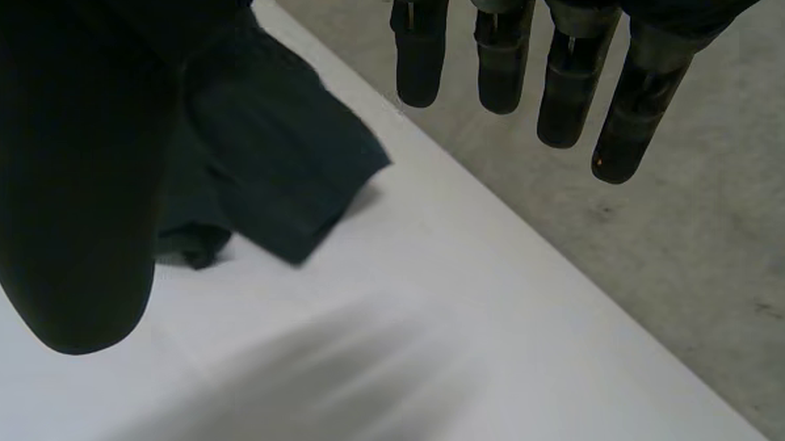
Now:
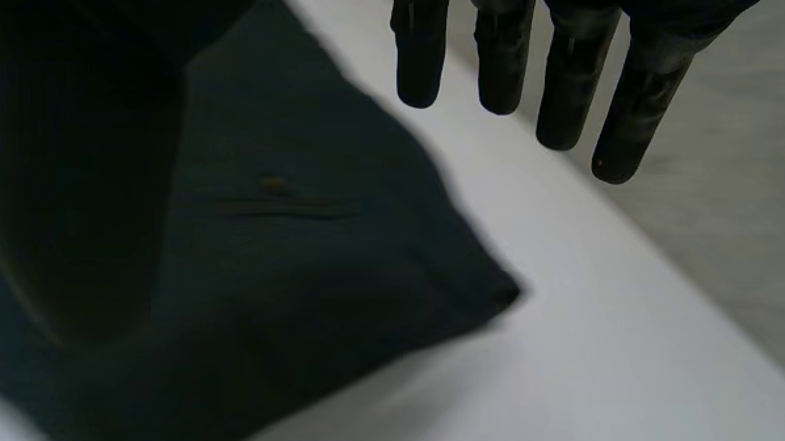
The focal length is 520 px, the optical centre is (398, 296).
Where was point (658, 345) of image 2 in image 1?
[625, 396]
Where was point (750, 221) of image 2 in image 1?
[695, 266]
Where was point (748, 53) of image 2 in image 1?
[680, 110]
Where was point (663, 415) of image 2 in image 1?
out of view
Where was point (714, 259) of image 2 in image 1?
[664, 304]
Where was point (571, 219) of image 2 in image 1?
[527, 271]
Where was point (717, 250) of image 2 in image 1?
[666, 295]
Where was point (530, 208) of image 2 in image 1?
[488, 261]
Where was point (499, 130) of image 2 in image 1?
[449, 183]
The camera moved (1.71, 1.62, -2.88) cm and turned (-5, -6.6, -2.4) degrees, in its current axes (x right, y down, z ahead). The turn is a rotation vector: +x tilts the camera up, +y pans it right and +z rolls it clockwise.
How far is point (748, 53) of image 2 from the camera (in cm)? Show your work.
Match in image 1: (680, 110)
Lens distortion: small
With the camera's turn undone = (680, 110) rotated by (5, 6.6, 2.4) degrees = (785, 55)
Disparity in x = 785 − 748 = 37 px
Pixels from centre = 785 − 398 = 387 px
Depth = (focal length × move right − pixels from centre × move ahead) / disparity = (520 × 1.71 − 387 × (-2.88)) / 37 = (889.2 − (-1114.56)) / 37 = 2003.76 / 37 = 54.2 cm
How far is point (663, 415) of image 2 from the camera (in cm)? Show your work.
Match in image 1: out of view, so can't triangulate
Depth by eye ≈ 44.4 cm
